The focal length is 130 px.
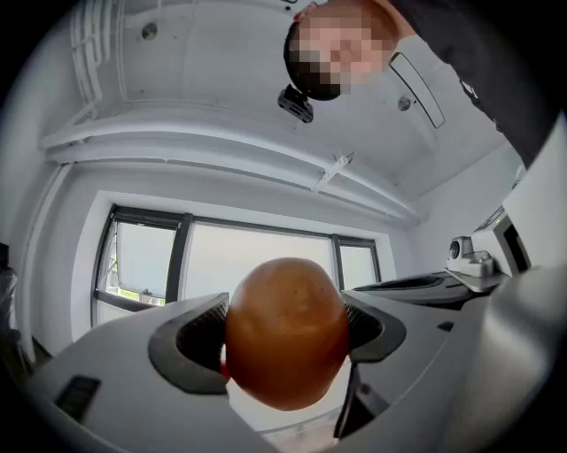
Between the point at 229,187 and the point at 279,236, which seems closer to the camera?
the point at 229,187

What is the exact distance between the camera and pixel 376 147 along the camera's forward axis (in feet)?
4.769

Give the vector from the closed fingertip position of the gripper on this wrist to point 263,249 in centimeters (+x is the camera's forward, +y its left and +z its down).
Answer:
(119.9, 20.2, 17.2)

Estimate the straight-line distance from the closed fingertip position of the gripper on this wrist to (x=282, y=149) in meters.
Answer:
0.832

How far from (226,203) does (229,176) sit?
0.234 meters

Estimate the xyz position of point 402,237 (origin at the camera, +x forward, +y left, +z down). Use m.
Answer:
(1.906, -2.122, 0.197)

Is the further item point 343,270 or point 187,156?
point 343,270

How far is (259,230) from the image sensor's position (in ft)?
4.327

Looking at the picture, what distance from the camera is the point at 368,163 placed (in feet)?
5.716

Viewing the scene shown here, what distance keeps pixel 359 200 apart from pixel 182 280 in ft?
5.835

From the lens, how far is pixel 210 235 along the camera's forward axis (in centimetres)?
115.1

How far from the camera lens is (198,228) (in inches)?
44.40

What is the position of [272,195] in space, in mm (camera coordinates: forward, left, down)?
(1150, 94, -276)

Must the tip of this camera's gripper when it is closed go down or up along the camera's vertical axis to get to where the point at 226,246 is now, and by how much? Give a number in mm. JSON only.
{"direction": "down", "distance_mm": 132}

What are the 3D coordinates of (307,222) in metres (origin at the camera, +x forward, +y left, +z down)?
(1.259, -0.236, -0.038)

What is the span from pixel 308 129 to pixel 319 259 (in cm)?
154.7

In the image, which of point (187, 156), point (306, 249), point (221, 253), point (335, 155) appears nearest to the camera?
point (187, 156)

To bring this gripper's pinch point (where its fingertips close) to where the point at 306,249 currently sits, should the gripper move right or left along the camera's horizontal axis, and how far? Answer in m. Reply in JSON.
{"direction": "right", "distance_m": 0.253}

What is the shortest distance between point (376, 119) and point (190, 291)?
255.3cm

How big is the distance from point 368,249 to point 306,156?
1.785 metres

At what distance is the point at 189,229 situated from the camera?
1029 millimetres

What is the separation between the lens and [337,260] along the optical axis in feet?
4.881

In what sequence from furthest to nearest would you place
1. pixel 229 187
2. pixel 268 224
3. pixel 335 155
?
pixel 268 224
pixel 229 187
pixel 335 155

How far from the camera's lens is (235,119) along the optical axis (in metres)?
0.627

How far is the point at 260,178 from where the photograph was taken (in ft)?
3.423

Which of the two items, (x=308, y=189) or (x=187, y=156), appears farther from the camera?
(x=308, y=189)

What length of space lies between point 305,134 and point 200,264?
179.9cm
